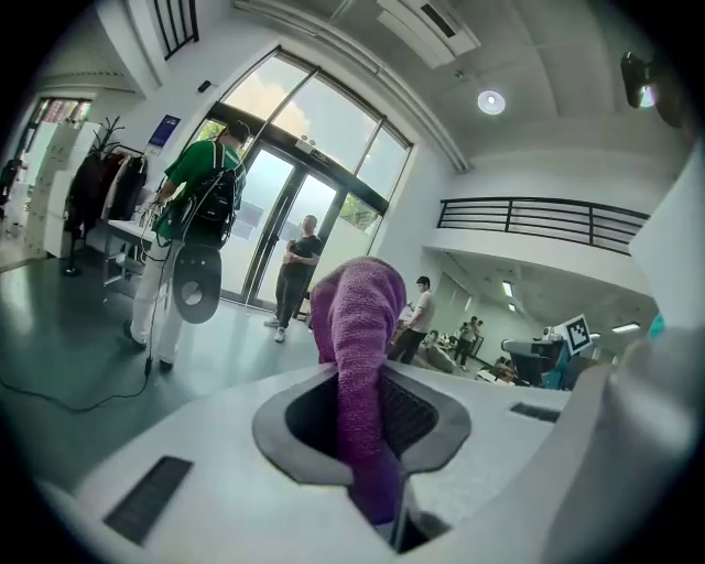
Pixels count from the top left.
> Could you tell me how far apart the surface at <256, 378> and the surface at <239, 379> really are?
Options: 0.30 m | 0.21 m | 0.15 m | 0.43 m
0.15 m
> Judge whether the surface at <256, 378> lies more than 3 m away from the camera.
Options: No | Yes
No
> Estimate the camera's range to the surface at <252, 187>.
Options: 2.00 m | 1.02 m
2.00 m
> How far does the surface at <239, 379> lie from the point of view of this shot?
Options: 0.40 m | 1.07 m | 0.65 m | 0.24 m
1.07 m
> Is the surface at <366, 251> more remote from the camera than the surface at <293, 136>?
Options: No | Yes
Yes
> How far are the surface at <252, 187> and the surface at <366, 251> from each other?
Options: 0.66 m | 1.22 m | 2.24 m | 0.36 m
2.24 m
